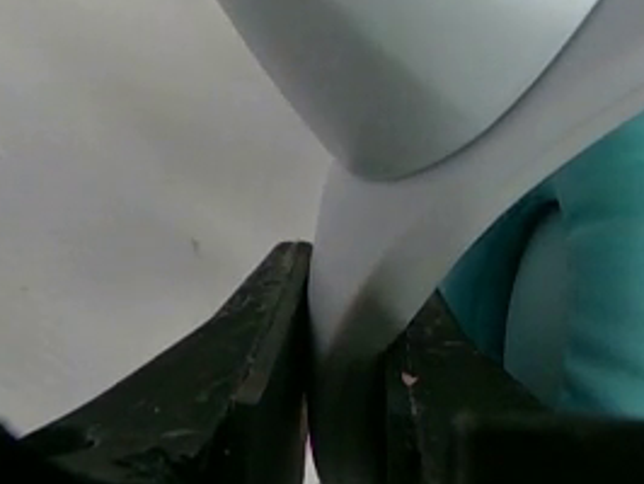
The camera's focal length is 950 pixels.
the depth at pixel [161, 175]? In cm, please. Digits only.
35.9
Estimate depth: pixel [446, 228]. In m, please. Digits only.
0.091
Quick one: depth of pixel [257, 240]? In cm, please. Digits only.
38.8
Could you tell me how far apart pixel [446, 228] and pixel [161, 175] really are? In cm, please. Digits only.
27.8
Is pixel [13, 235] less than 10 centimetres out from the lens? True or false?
False
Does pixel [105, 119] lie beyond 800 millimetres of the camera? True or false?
False
